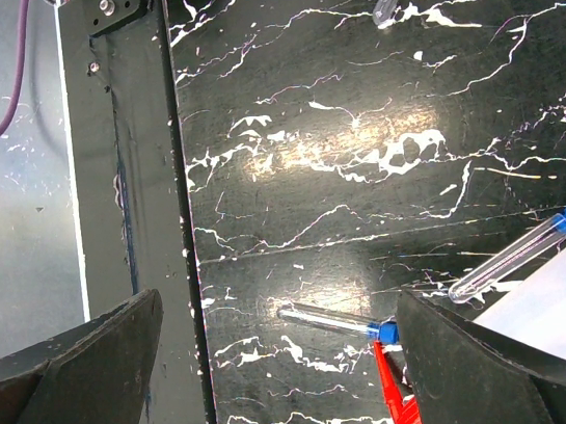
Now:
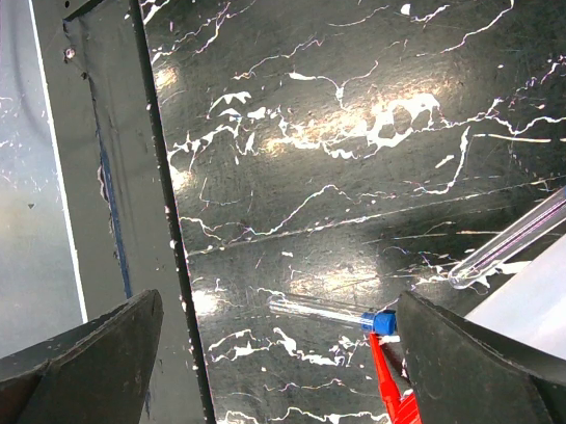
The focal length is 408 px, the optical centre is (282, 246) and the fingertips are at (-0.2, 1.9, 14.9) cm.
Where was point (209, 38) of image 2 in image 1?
[234, 65]
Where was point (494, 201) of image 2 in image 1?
[491, 226]
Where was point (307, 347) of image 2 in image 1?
[313, 354]
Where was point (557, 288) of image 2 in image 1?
[546, 305]
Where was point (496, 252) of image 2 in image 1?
[492, 272]
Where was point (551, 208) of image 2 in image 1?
[540, 235]
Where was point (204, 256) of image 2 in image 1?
[216, 265]
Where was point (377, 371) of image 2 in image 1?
[380, 377]
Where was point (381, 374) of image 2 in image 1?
[384, 379]
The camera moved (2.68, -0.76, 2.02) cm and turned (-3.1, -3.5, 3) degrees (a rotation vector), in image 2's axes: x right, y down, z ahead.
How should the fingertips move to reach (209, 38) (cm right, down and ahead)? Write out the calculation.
Same point in image 1: (234, 65)
Lens distortion: small
Corrected for the turn = (234, 65) rotated by (3.1, 3.5, -3) degrees = (248, 41)
Shift in x = 248 − 209 = 39 px
Pixels from centre = 248 − 282 = -34 px
Depth = (focal length × move right − pixels from centre × move ahead) ÷ shift = (408 × 2.68 − (-34) × 2.02) ÷ 39 = (1093.44 − (-68.68)) ÷ 39 = 1162.12 ÷ 39 = 29.8 cm
Right of the camera = (x − centre x) × depth ÷ focal length = (209 − 282) × 29.8 ÷ 408 = -5.3 cm
Down from the camera = (y − centre y) × depth ÷ focal length = (38 − 246) × 29.8 ÷ 408 = -15.2 cm
Offset = (right, down, depth) − fingertips = (-5.3, -15.2, 29.8) − (-0.2, 1.9, 14.9) = (-5.1, -17.1, 14.9) cm
Between the fingers? no
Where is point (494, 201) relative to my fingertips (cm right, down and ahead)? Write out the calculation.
Same point in image 1: (491, 226)
Lens distortion: small
Corrected for the turn = (491, 226) rotated by (3.1, 3.5, -3) degrees = (523, 191)
Shift in x = 523 − 494 = 29 px
Pixels from centre = 523 − 282 = 241 px
Depth = (focal length × move right − pixels from centre × move ahead) ÷ shift = (408 × 2.68 − 241 × 2.02) ÷ 29 = (1093.44 − 486.82) ÷ 29 = 606.62 ÷ 29 = 20.9 cm
Right of the camera = (x − centre x) × depth ÷ focal length = (494 − 282) × 20.9 ÷ 408 = 10.9 cm
Down from the camera = (y − centre y) × depth ÷ focal length = (201 − 246) × 20.9 ÷ 408 = -2.3 cm
Offset = (right, down, depth) − fingertips = (10.9, -2.3, 20.9) − (-0.2, 1.9, 14.9) = (11.1, -4.2, 6.0) cm
Between the fingers? no
